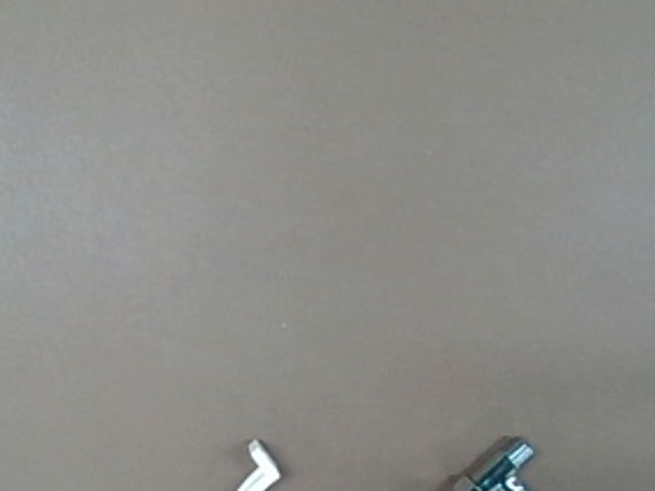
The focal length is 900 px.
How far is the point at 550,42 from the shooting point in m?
0.634

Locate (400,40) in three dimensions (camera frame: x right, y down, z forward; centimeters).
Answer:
(4.8, -13.8, 62.8)

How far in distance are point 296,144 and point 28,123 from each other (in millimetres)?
184

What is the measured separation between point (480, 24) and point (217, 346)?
284 millimetres

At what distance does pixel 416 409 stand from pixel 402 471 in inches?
1.77

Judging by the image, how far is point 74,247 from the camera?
61.1 cm

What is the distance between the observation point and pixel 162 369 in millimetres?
611

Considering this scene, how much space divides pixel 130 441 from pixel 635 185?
1.284 feet

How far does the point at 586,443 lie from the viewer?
2.058ft

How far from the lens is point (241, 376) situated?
615 mm

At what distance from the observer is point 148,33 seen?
618 mm

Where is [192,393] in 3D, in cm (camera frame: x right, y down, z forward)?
(-9.4, 10.3, 61.2)

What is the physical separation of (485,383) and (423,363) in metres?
0.046

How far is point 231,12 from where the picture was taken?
0.622 m

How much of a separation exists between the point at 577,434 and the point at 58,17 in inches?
18.10

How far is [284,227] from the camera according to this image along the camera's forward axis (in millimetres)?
620

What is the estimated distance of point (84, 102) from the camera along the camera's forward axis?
614 millimetres

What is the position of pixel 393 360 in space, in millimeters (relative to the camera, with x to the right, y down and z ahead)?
(45, 80, 621)
